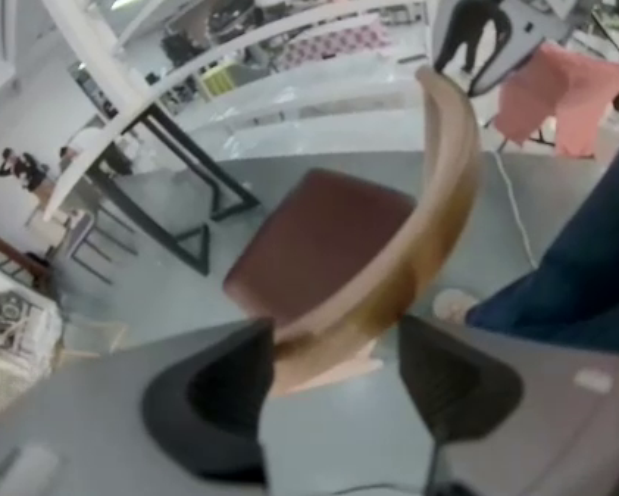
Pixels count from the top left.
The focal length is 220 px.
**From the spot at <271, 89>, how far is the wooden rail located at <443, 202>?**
about 61 inches

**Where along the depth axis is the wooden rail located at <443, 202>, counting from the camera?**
about 4 inches

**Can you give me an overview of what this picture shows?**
A wrist-mounted camera looks down at a wooden chair with a brown seat, its curved back close to the dark gripper fingers. The chair stands on a grey floor near a table with black legs. A person's leg in blue trousers is on the right, and the room behind is cluttered.

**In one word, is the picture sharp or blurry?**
Blurry

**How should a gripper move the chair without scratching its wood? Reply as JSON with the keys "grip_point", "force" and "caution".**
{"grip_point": "curved wooden back", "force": "firm but gentle", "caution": "keep clear of the nearby table and the person's leg"}

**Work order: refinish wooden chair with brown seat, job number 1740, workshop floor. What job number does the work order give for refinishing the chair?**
The job number is 1740.

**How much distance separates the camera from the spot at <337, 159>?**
about 46 inches

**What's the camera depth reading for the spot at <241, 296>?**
about 18 inches

